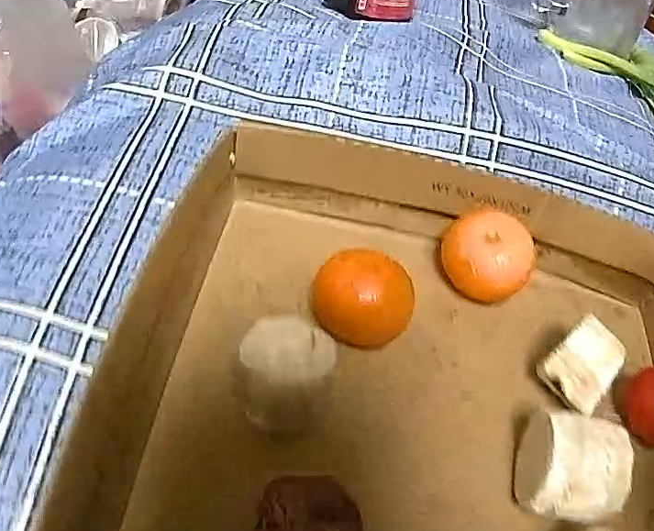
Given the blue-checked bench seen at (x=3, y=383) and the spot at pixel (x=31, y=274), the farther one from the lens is the spot at pixel (x=31, y=274).
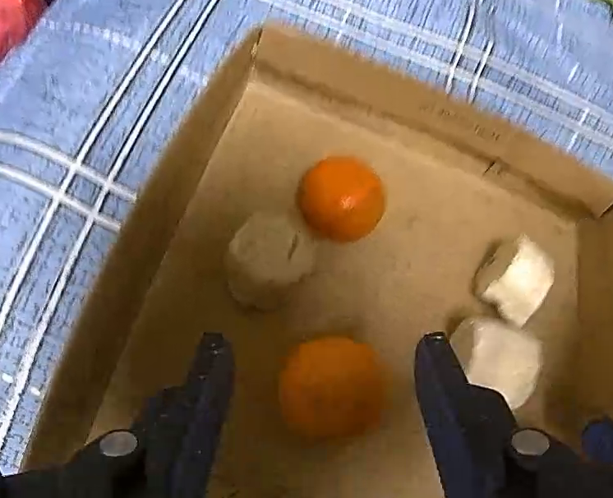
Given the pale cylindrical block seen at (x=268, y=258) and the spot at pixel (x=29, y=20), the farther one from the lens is the spot at pixel (x=29, y=20).
